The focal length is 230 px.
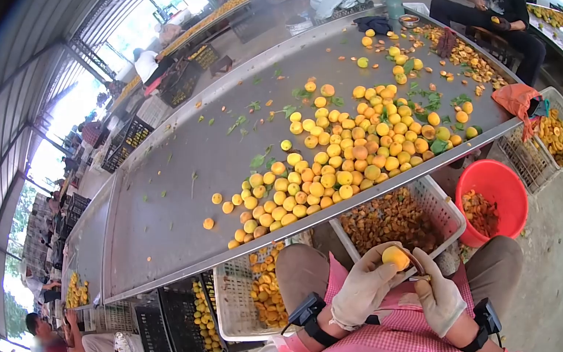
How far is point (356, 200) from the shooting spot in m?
0.511

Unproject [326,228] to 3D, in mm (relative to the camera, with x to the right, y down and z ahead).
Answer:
(199, 236, 982)

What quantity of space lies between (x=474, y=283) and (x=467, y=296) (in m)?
0.037

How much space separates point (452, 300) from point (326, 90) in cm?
75.0

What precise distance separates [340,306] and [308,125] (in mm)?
564

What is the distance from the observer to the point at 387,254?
11.66 inches

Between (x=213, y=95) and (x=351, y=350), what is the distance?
4.423 feet

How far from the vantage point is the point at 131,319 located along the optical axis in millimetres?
1352

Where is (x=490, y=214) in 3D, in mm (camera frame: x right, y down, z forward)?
(848, 130, 618)

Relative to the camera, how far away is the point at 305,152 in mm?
722

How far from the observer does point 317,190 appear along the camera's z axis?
57.3 centimetres

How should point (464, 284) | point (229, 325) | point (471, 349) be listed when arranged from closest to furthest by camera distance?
1. point (471, 349)
2. point (464, 284)
3. point (229, 325)

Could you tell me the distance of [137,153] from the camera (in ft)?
4.798

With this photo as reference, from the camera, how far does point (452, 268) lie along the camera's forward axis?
0.617 meters

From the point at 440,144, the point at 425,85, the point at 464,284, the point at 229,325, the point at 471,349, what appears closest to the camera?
the point at 471,349

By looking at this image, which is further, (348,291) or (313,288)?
(313,288)

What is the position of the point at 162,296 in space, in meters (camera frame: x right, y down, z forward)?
(-0.638, 0.589, 0.929)

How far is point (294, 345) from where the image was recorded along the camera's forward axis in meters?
0.293

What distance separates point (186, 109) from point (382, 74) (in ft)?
3.777

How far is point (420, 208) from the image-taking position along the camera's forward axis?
0.803 metres

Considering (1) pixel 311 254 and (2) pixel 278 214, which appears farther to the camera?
(2) pixel 278 214

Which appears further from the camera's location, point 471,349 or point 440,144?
point 440,144

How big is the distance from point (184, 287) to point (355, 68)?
55.47 inches
